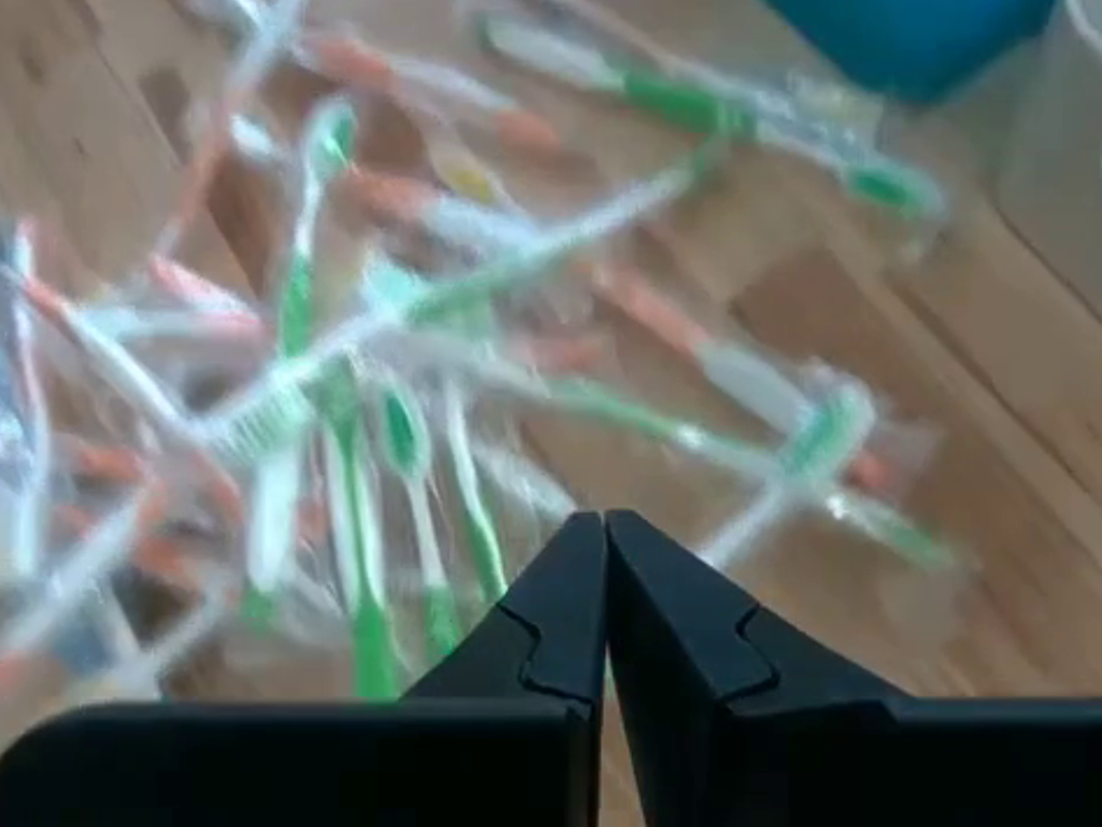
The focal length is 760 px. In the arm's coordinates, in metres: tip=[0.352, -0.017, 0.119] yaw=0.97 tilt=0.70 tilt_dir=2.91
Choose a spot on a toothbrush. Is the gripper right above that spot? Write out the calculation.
Toothbrush: pixel (411, 446)
Going straight down, the gripper lands at: (699, 583)
Offset right in the picture ~ -0.077 m
Offset up in the picture ~ 0.038 m
Picture right, in the arm's axes = (cos(yaw), sin(yaw)) = (cos(0.97), sin(0.97)) = (0.565, 0.825)
Picture up, in the arm's axes = (-sin(yaw), cos(yaw)) = (-0.825, 0.565)
Move = offset right * picture right + offset up * picture up = -0.077 * (0.565, 0.825) + 0.038 * (-0.825, 0.565) = (-0.075, -0.042) m
Target = tip + move = (0.352, -0.017) + (-0.075, -0.042) = (0.277, -0.059) m
Distance to move = sqrt((-0.075)**2 + (-0.042)**2) = 0.086 m
Lined up (within 0.02 m)? 0.086 >= 0.02, so no
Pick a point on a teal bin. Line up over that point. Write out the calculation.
Teal bin: pixel (907, 38)
Going straight down, the gripper lands at: (699, 583)
Offset right in the picture ~ 0.069 m
Offset up in the picture ~ 0.145 m
Picture right, in the arm's axes = (cos(yaw), sin(yaw)) = (cos(0.97), sin(0.97)) = (0.565, 0.825)
Picture up, in the arm's axes = (-sin(yaw), cos(yaw)) = (-0.825, 0.565)
Move = offset right * picture right + offset up * picture up = 0.069 * (0.565, 0.825) + 0.145 * (-0.825, 0.565) = (-0.081, 0.139) m
Target = tip + move = (0.352, -0.017) + (-0.081, 0.139) = (0.271, 0.122) m
Distance to move = sqrt((-0.081)**2 + 0.139**2) = 0.161 m
Already lined up (within 0.02 m)? 0.161 >= 0.02, so no
